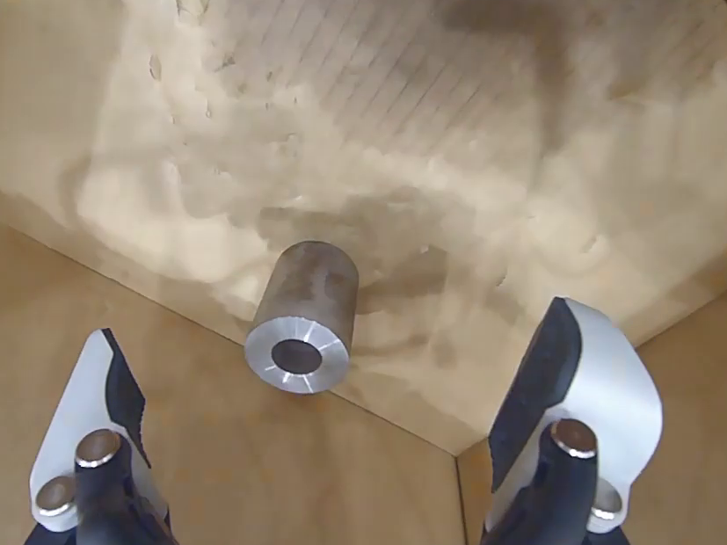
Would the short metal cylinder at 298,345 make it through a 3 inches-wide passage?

yep

